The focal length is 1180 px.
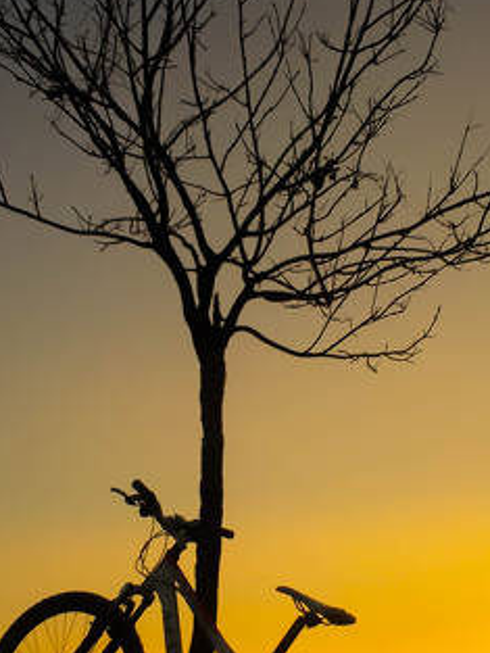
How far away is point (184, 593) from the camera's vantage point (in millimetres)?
6318

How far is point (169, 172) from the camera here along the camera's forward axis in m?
8.69

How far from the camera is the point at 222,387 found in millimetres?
8350

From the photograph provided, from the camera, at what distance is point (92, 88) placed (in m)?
8.63

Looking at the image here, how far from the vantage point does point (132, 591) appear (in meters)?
6.50

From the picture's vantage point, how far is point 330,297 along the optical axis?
28.7 ft

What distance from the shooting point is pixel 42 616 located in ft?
22.2

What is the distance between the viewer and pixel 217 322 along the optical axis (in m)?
8.51

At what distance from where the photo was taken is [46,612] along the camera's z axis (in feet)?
22.2
